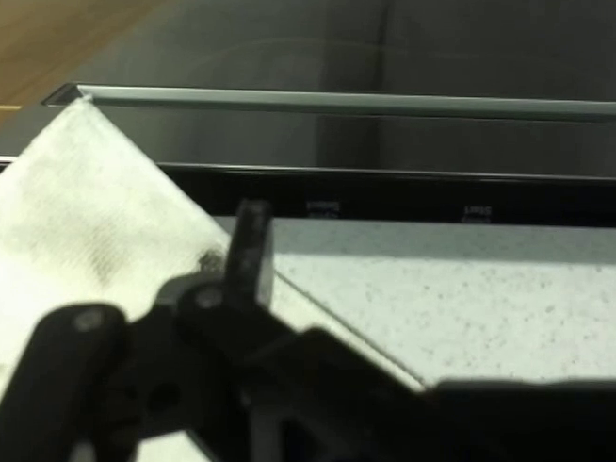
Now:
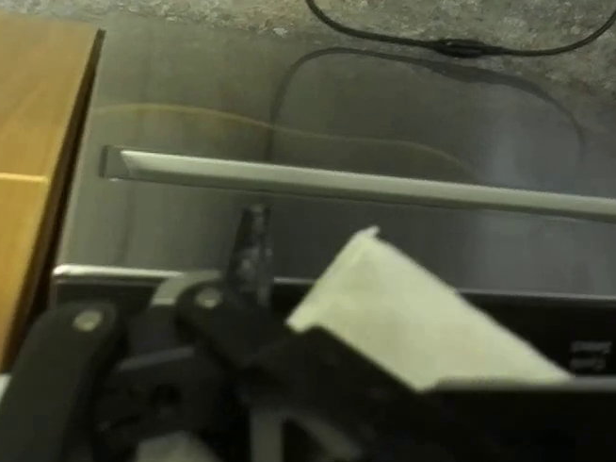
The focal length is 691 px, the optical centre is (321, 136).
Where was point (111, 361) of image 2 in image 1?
on the gripper
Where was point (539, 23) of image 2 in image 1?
out of view
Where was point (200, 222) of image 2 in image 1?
hidden
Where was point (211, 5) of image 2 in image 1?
out of view
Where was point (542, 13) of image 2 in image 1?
out of view
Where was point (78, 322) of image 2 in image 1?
on the gripper
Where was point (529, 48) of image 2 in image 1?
out of view
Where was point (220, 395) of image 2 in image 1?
on the gripper
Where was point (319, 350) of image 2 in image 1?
on the gripper
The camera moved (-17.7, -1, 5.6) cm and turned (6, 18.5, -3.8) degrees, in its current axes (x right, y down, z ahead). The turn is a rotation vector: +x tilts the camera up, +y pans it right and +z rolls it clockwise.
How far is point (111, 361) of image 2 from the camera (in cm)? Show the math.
Match in image 1: it moves with the camera, so can't triangulate
Depth ≈ 10.1 cm
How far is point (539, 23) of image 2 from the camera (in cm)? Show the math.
Match in image 1: out of view, so can't triangulate
Depth ≈ 106.4 cm
